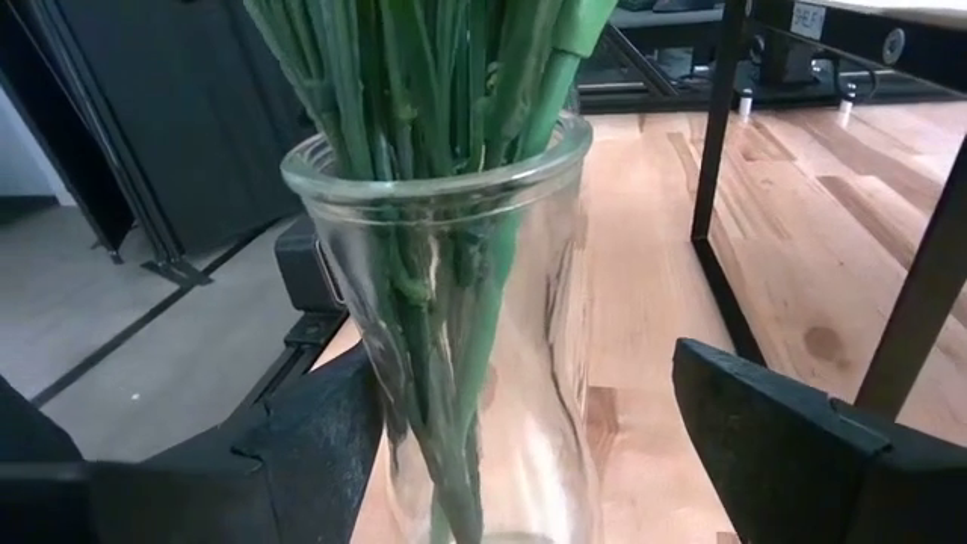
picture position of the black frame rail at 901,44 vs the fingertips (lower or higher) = higher
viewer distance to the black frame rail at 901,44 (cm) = 11.4
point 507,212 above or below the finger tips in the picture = above
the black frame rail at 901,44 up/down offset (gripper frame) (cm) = 6.6 up
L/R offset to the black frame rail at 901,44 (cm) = 8.6 to the right
